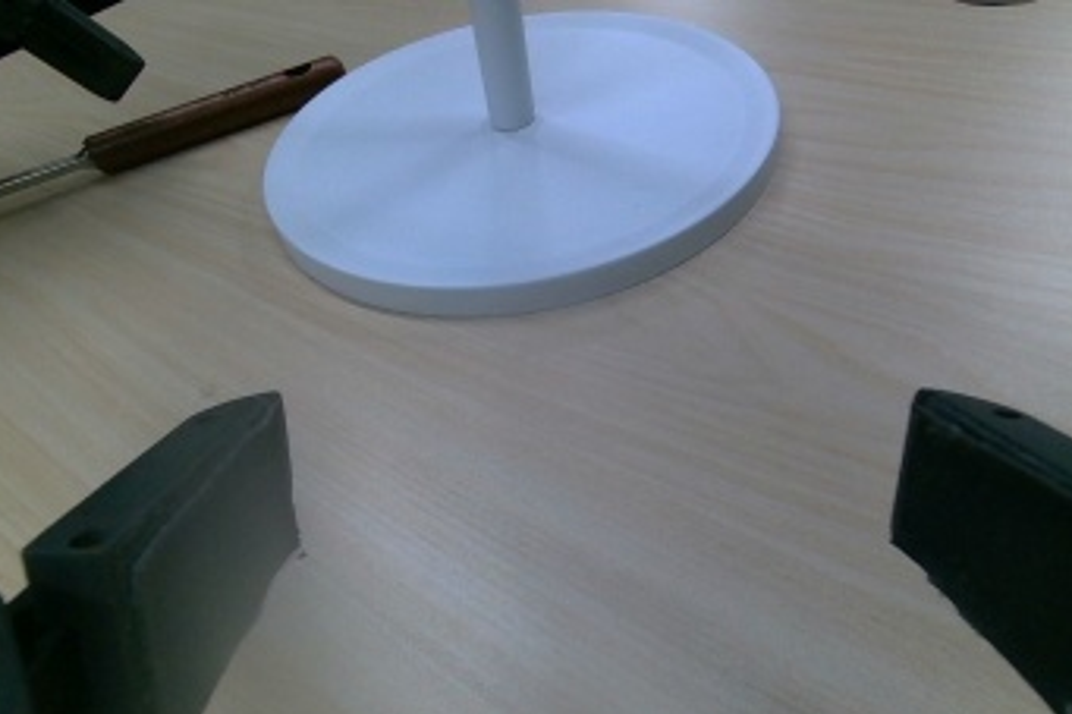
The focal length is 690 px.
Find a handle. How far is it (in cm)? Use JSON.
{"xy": [249, 102], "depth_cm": 32.8}
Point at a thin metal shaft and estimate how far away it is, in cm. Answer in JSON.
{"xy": [58, 168], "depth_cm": 32.2}
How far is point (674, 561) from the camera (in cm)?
15.6
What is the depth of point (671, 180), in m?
0.235
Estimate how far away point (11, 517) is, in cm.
19.4
